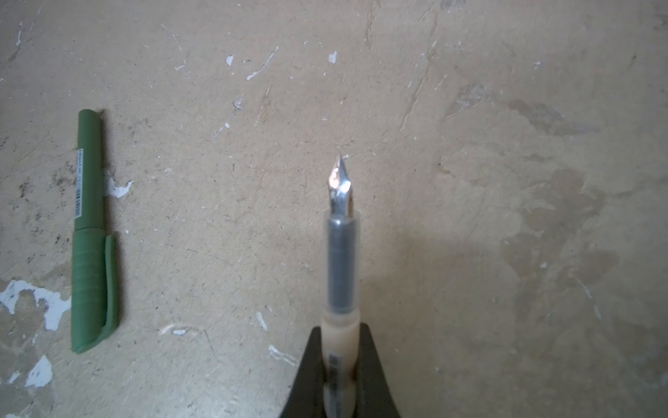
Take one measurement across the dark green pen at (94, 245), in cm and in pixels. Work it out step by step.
True size ≈ 13.4 cm
Edge pixels: (94, 111), (94, 345)
Apparent size = 345 - 111 = 234 px
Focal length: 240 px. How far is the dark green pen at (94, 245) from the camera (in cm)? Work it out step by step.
Depth = focal length * true size / apparent size = 240 * 13.4 / 234 = 13.7 cm
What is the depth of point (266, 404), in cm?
10.8
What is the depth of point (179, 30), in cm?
17.4
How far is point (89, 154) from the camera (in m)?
0.14
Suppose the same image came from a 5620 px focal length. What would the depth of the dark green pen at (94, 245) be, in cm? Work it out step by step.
Depth = focal length * true size / apparent size = 5620 * 13.4 / 234 = 321.8 cm
